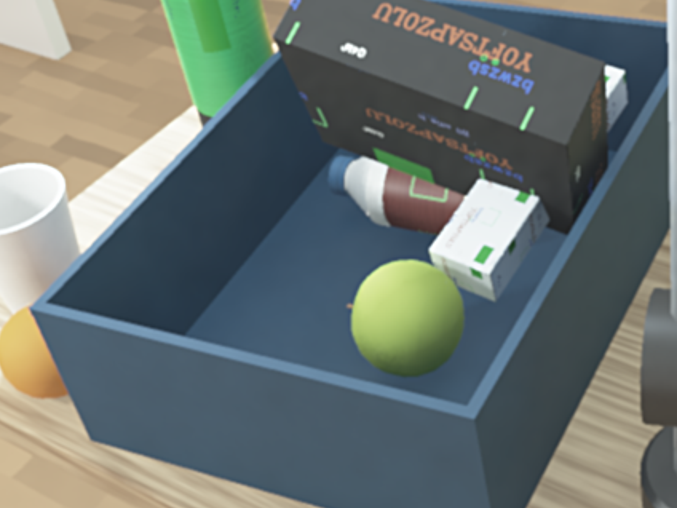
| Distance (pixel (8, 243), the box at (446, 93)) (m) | 0.332 |
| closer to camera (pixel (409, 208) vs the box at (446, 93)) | box at (446, 93) |
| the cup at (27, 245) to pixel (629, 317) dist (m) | 0.417 |
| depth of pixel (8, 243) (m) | 0.930 |
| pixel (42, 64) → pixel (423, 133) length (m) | 2.009 |
